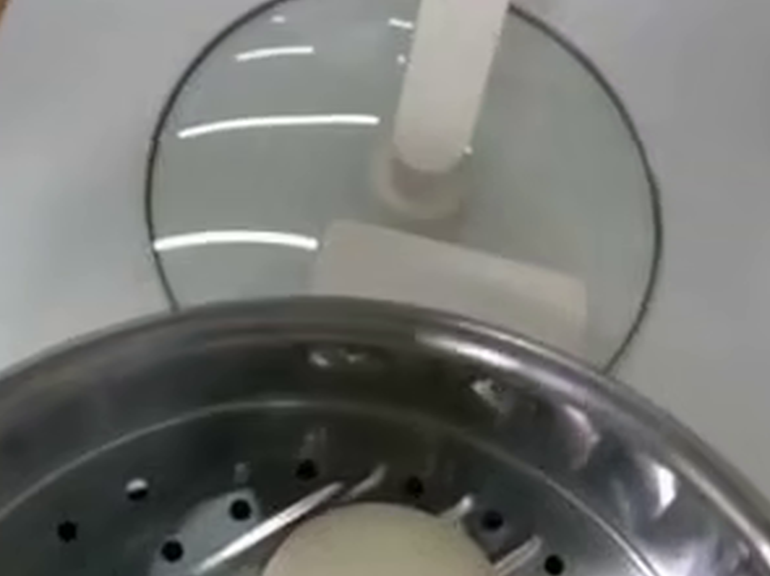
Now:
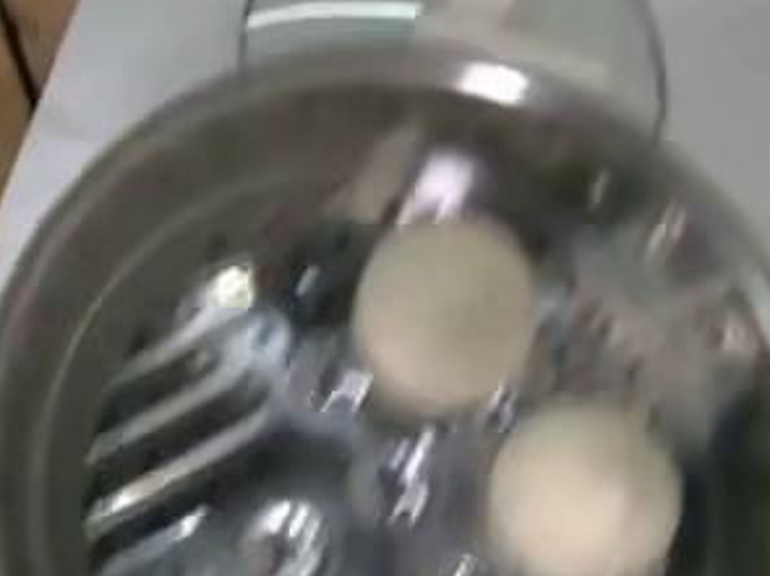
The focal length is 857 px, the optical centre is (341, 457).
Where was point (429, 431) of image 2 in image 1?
out of view
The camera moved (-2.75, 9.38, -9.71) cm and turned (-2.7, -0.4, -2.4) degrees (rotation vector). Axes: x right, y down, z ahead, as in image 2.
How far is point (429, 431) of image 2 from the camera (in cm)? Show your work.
Same point in image 1: out of view, so can't triangulate
Depth by eye ≈ 36.4 cm
